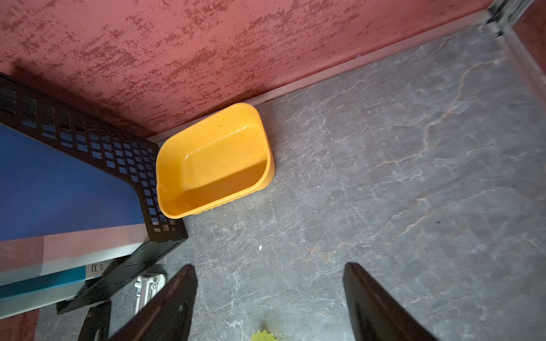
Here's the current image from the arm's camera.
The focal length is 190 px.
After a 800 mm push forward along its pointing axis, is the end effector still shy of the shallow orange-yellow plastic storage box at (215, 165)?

no

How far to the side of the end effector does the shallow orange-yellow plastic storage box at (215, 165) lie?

126 mm left

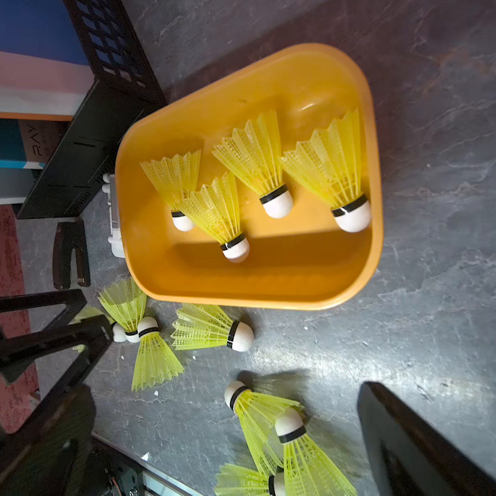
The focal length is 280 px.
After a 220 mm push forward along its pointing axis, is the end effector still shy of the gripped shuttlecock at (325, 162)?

no

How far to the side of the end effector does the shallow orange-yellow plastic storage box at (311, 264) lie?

76 mm right

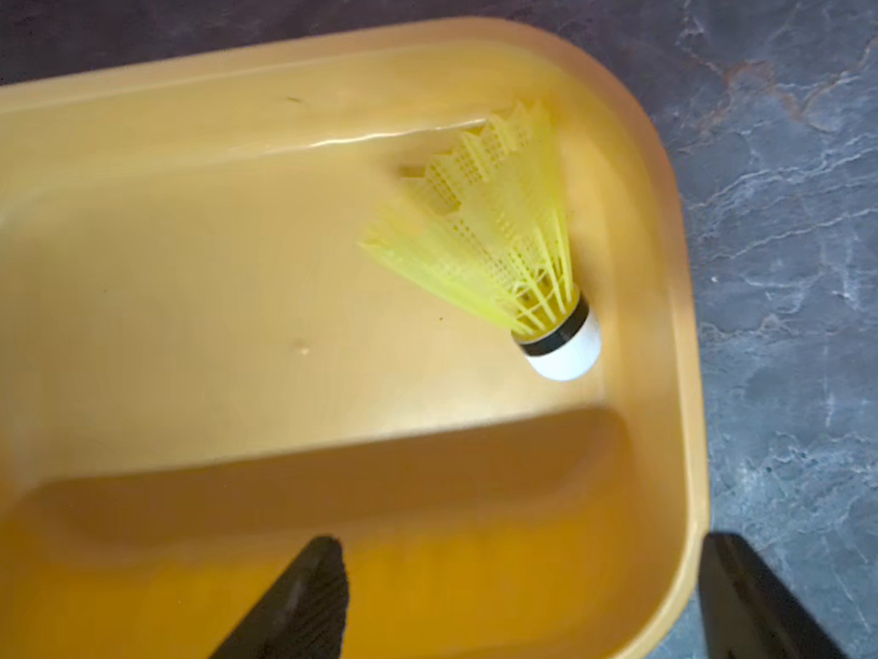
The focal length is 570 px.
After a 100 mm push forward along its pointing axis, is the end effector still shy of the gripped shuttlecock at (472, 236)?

no

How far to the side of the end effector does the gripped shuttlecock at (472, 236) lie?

14 mm left

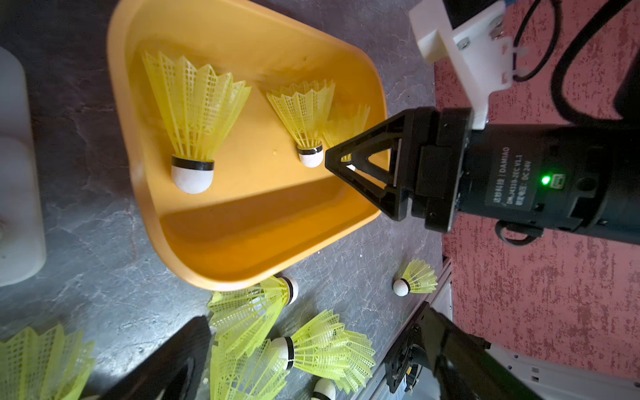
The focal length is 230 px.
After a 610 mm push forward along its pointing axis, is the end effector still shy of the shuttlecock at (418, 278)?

no

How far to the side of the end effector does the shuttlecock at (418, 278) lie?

190 mm right

